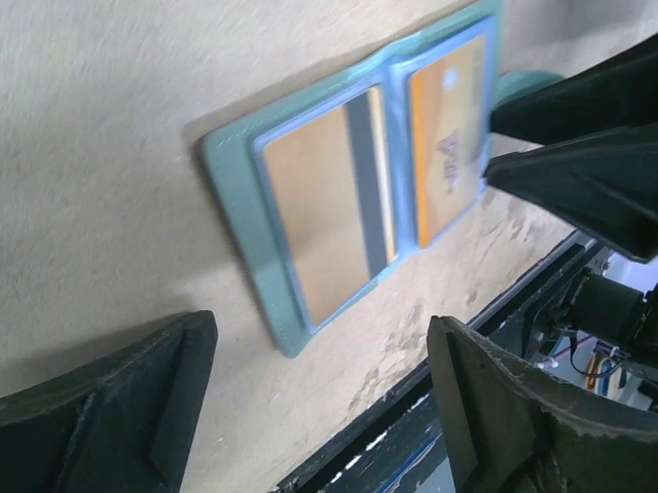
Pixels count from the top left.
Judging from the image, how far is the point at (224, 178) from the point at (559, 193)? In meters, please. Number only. 0.15
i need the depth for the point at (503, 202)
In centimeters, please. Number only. 29
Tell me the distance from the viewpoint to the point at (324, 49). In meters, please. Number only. 0.15
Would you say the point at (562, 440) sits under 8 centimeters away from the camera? Yes
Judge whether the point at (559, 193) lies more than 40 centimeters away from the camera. No
